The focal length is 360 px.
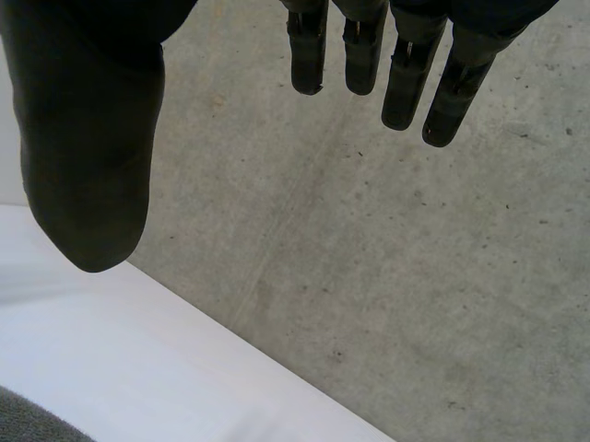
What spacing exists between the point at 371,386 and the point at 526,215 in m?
0.394

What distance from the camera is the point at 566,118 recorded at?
1.921ft

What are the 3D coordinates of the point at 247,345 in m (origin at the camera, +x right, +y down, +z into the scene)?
(-0.085, 0.247, 0.700)

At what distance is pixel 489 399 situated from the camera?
59.0 cm

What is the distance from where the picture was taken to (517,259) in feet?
1.944

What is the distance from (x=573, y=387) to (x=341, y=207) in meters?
0.462

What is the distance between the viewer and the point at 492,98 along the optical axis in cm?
62.0

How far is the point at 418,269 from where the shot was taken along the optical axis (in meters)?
0.636

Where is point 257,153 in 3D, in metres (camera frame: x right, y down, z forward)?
(-0.069, -0.132, 0.741)

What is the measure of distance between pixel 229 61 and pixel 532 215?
651mm

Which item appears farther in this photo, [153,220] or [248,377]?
[153,220]

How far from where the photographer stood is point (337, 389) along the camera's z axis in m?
0.661

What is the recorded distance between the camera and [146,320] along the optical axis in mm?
613

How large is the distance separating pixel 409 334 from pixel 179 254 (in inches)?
19.14

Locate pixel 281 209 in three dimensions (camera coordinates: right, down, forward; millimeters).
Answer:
(-20, -17, 717)

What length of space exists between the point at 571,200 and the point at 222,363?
625 mm

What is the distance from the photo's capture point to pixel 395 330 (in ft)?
2.098

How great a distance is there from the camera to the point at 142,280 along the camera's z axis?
0.757 meters

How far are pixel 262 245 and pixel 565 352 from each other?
53.7 centimetres
